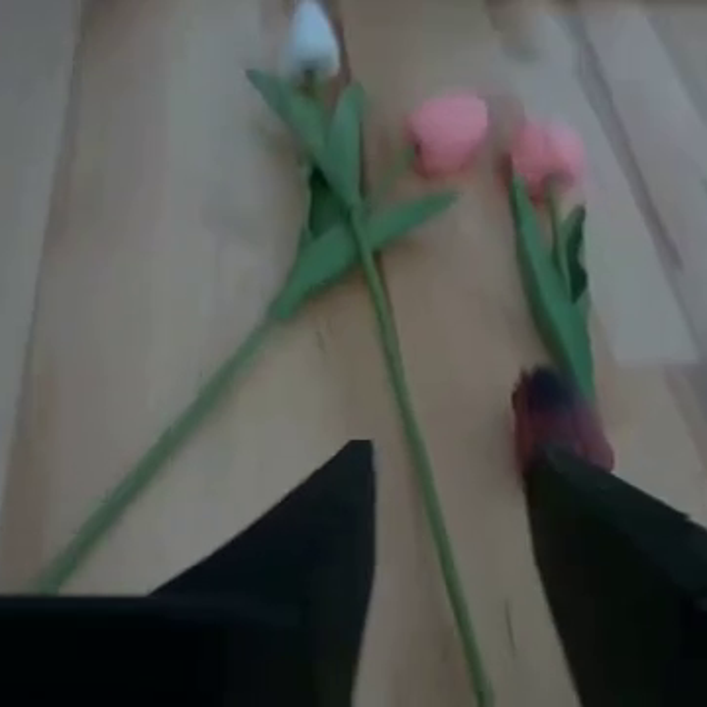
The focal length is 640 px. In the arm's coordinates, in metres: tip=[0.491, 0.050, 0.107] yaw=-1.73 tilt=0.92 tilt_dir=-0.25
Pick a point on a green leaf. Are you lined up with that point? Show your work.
Green leaf: pixel (558, 317)
Going straight down, the gripper lands at: (385, 595)
Error right in the image ~ 0.068 m
Error up in the image ~ 0.109 m
Image right, in the arm's axes = (cos(yaw), sin(yaw)) = (cos(-1.73), sin(-1.73)) = (-0.159, -0.987)
Image up, in the arm's axes = (-sin(yaw), cos(yaw)) = (0.987, -0.159)
Move = error right * image right + error up * image up = 0.068 * (-0.159, -0.987) + 0.109 * (0.987, -0.159) = (0.097, -0.084) m
Target = tip + move = (0.491, 0.050) + (0.097, -0.084) = (0.588, -0.034) m
Distance to move = sqrt(0.097**2 + (-0.084)**2) = 0.128 m
Lined up (within 0.02 m)? 0.128 >= 0.02, so no
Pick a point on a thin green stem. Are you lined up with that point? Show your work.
Thin green stem: pixel (152, 462)
Going straight down, the gripper lands at: (385, 595)
Error right in the image ~ -0.080 m
Error up in the image ~ 0.040 m
Image right, in the arm's axes = (cos(yaw), sin(yaw)) = (cos(-1.73), sin(-1.73)) = (-0.159, -0.987)
Image up, in the arm's axes = (-sin(yaw), cos(yaw)) = (0.987, -0.159)
Move = error right * image right + error up * image up = -0.080 * (-0.159, -0.987) + 0.040 * (0.987, -0.159) = (0.052, 0.073) m
Target = tip + move = (0.491, 0.050) + (0.052, 0.073) = (0.543, 0.123) m
Distance to move = sqrt(0.052**2 + 0.073**2) = 0.090 m
Lined up (within 0.02 m)? 0.090 >= 0.02, so no
